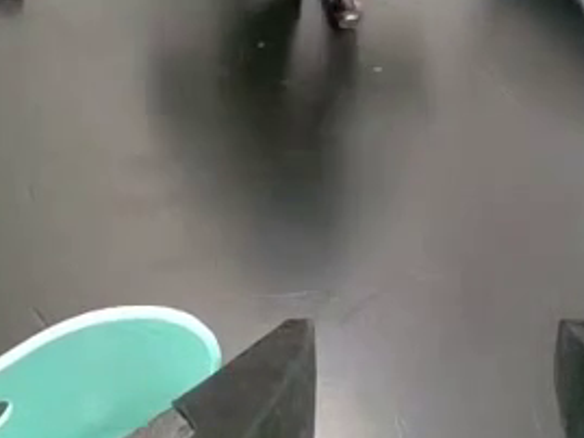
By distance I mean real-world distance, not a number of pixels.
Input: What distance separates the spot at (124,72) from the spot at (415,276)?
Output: 16.5 cm
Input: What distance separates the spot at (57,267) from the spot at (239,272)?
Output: 7.2 cm
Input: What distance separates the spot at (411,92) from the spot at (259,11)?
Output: 9.1 cm
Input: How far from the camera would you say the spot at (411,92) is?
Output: 37.0 cm
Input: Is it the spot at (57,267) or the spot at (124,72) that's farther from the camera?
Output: The spot at (124,72)
